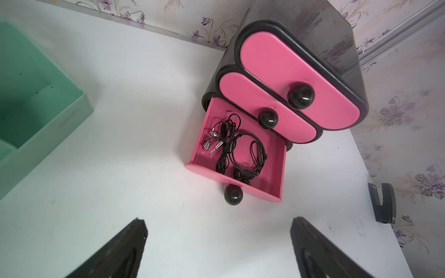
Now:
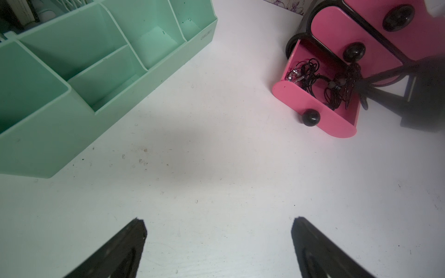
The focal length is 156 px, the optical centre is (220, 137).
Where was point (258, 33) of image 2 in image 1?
[167, 83]
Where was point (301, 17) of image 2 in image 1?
[222, 53]
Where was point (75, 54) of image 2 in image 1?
out of view
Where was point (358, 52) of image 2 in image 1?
[271, 120]
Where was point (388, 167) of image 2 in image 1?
[319, 210]
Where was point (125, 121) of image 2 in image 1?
out of view
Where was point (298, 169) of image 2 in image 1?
[224, 265]
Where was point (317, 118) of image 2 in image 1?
[239, 196]
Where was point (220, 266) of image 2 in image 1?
out of view
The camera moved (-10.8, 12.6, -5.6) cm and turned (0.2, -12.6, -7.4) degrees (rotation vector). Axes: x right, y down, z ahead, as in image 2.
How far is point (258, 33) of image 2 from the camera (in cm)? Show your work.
Same point in image 1: (167, 83)
Lens distortion: small, but non-square pixels can throw off triangulation
Depth by eye ≈ 36.1 cm
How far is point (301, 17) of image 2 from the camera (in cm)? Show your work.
Same point in image 1: (222, 53)
Lens distortion: small, but non-square pixels can throw off triangulation
Depth by eye ≈ 43.4 cm
